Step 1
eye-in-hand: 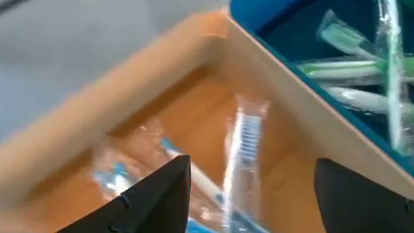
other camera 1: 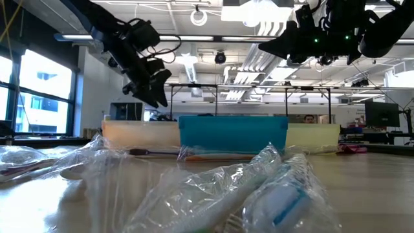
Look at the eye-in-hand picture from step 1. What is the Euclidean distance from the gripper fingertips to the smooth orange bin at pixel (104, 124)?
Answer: About 15.3 cm.
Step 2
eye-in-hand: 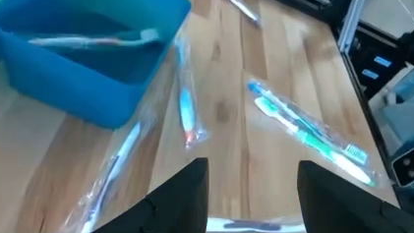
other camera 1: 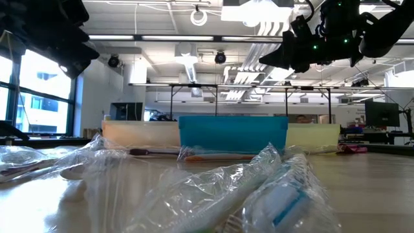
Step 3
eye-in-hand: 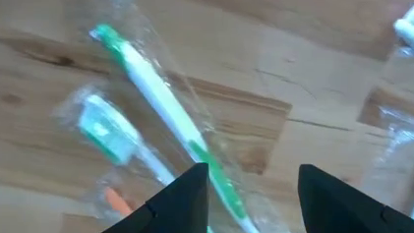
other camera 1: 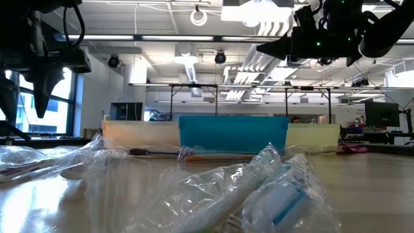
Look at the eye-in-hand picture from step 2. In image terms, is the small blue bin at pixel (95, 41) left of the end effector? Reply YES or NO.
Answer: YES
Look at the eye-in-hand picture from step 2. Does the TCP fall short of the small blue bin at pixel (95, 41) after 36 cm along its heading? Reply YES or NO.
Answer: NO
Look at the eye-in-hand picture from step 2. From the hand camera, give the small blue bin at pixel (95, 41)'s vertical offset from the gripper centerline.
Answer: I'd say 2.2 cm up.
